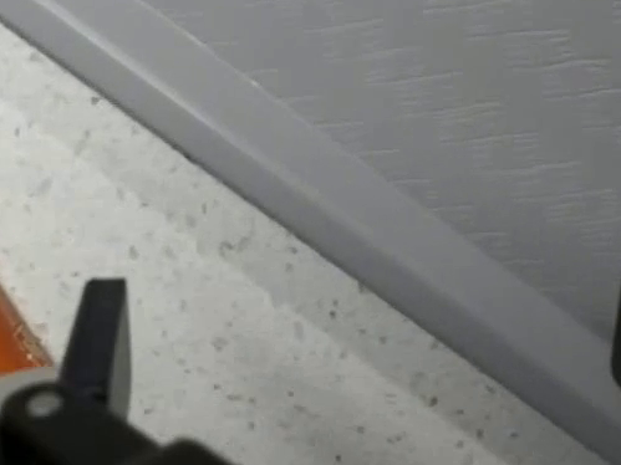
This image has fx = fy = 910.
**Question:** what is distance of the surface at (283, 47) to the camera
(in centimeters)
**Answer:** 22 cm.

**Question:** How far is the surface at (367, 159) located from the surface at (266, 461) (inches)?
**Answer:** 4 in.

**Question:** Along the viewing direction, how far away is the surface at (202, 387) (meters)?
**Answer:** 0.26 m.

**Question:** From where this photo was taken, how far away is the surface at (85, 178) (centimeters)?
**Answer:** 24 cm.

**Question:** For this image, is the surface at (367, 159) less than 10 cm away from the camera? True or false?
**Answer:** False.

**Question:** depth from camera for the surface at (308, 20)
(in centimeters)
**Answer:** 22 cm.

